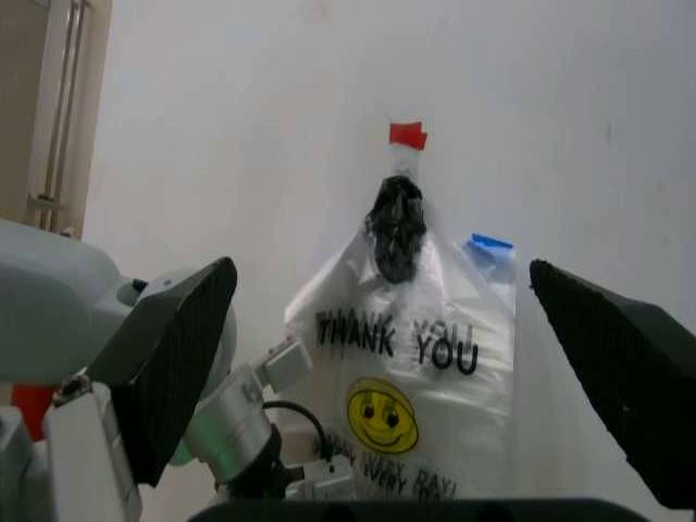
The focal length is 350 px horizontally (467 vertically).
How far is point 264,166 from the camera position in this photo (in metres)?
0.64

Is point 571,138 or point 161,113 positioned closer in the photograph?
point 571,138

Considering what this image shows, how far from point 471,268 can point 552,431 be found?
178 millimetres

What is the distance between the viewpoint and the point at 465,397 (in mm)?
420

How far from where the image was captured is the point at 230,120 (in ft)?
2.25

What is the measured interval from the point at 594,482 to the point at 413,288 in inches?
10.60

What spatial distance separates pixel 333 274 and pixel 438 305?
0.15m

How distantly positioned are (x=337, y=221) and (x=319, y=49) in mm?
239

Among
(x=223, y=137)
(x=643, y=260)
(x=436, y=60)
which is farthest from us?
(x=223, y=137)

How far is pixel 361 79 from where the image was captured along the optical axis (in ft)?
1.91

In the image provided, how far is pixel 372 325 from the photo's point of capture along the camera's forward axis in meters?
0.49

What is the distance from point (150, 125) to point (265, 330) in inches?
18.14

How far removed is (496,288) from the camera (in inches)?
17.29

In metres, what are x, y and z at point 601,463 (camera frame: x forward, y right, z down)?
(0.409, 0.301, 0.175)

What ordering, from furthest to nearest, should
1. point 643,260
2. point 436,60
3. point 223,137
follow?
point 223,137, point 436,60, point 643,260

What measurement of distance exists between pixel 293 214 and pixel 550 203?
38.8cm

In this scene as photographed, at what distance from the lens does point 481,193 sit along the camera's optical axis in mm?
491

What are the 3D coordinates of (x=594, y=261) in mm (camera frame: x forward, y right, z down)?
(431, 307, -3)

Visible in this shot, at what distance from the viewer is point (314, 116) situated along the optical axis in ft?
2.00

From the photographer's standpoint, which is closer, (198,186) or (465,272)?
(465,272)

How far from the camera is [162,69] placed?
2.541 ft

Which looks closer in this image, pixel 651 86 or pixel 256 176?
pixel 651 86

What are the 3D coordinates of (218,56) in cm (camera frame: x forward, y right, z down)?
(71.1, -25.7, -31.7)
